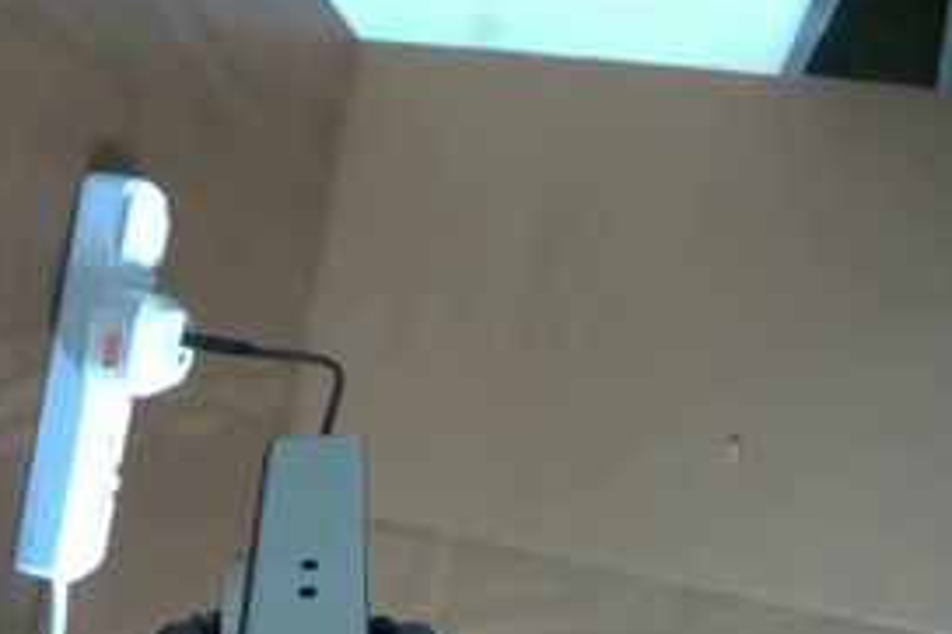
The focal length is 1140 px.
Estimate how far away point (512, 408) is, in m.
0.945
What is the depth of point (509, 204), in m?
0.971
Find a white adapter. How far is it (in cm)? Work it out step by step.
Pixel: (120, 362)
Opposite edges: (83, 577), (150, 183)
Apparent span = √((150 - 83)² + (577 - 183)²) = 400 px
Physical span ≈ 21.0 cm
Depth = focal length × physical span / apparent span = 1140 × 21.0 / 400 = 59.9 cm
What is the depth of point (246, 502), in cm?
93.2
